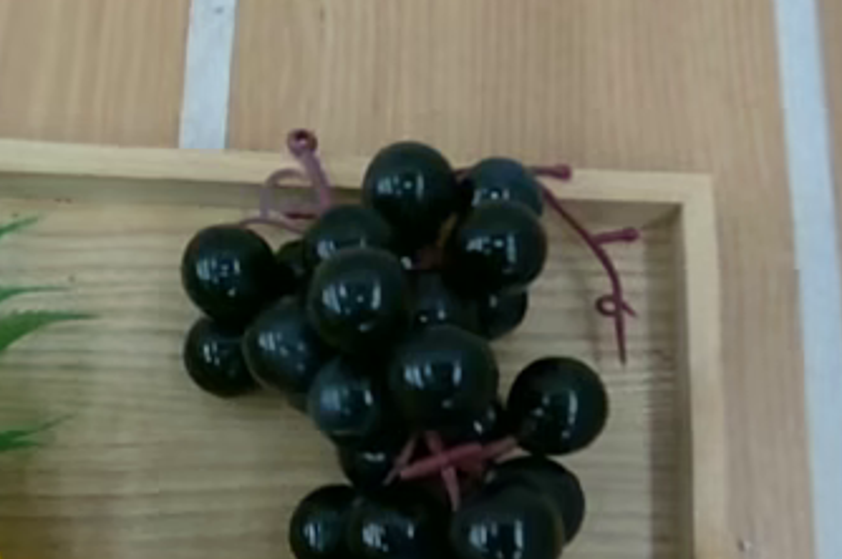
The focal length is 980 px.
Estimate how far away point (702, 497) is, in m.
0.221
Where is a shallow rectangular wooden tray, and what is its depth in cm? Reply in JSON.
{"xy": [142, 527], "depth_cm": 22.6}
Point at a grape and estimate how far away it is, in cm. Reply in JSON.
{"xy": [558, 409], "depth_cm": 19.7}
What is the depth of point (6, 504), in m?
0.225
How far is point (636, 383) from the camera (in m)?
0.242
